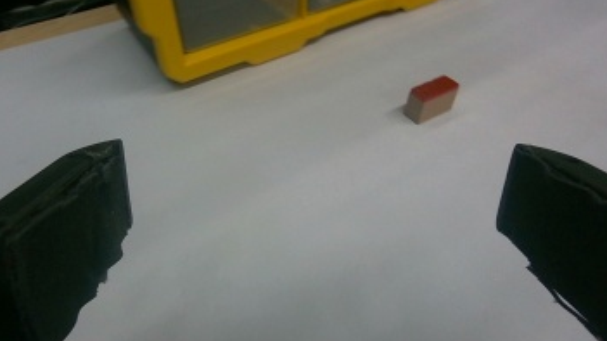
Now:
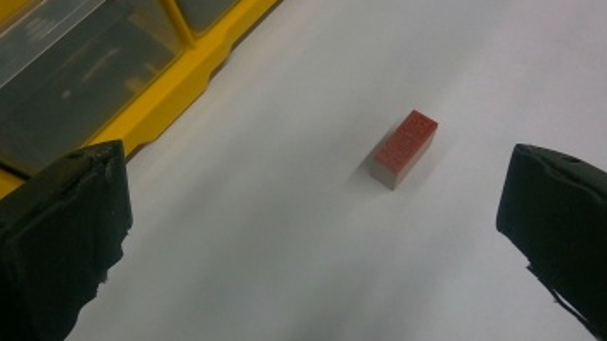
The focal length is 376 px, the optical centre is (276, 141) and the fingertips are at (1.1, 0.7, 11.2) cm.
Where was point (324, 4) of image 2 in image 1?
[394, 29]
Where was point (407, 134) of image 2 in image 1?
[436, 84]
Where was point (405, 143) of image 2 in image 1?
[434, 87]
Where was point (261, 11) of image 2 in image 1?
[352, 18]
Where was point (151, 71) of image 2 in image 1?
[267, 21]
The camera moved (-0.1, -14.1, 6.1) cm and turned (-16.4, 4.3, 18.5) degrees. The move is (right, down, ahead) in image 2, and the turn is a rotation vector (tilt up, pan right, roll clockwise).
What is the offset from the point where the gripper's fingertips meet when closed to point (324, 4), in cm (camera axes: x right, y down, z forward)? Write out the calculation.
Match in image 1: (394, 29)
Lens distortion: small
Without the rotation = (394, 29) rotated by (16.4, -4.3, -18.5) degrees = (314, -131)
Parallax in y = -131 − 4 = -135 px
Pixels from centre = -131 − 141 = -272 px
Depth = (focal length × move down − pixels from centre × move ahead) / parallax = (376 × (-14.1) − (-272) × 6.1) / (-135) = (-5301.6 − (-1659.2)) / (-135) = -3642.4 / (-135) = 27.0 cm
Right of the camera = (x − centre x) × depth / focal length = (324 − 276) × 27.0 / 376 = 3.4 cm
Down from the camera = (y − centre y) × depth / focal length = (4 − 141) × 27.0 / 376 = -9.8 cm
From the fingertips = (right, down, depth) − fingertips = (3.4, -9.8, 27.0) − (1.1, 0.7, 11.2) = (2.3, -10.5, 15.8) cm
Would closing now pinch that exact spot? no
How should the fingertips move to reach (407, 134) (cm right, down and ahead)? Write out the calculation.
Match in image 1: (436, 84)
Lens distortion: small
Without the rotation = (436, 84) rotated by (16.4, -4.3, -18.5) degrees = (373, -79)
Parallax in y = -79 − 134 = -213 px
Pixels from centre = -79 − 141 = -220 px
Depth = (focal length × move down − pixels from centre × move ahead) / parallax = (376 × (-14.1) − (-220) × 6.1) / (-213) = (-5301.6 − (-1342)) / (-213) = -3959.6 / (-213) = 18.6 cm
Right of the camera = (x − centre x) × depth / focal length = (407 − 276) × 18.6 / 376 = 6.5 cm
Down from the camera = (y − centre y) × depth / focal length = (134 − 141) × 18.6 / 376 = -0.3 cm
From the fingertips = (right, down, depth) − fingertips = (6.5, -0.3, 18.6) − (1.1, 0.7, 11.2) = (5.4, -1.0, 7.4) cm
Would closing now pinch that exact spot? no
